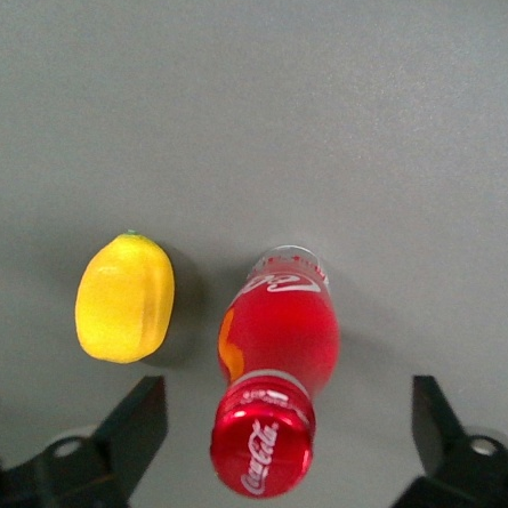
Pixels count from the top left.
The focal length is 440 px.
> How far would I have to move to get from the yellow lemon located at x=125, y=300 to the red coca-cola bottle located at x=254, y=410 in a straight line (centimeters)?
Around 16cm.
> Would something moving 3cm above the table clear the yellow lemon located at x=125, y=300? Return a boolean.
False
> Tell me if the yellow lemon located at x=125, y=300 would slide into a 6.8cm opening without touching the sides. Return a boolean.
True
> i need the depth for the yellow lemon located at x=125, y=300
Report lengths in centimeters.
Around 24cm.
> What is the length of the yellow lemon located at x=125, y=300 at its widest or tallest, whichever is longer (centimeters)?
Around 7cm.
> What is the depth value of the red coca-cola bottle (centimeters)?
Around 10cm.
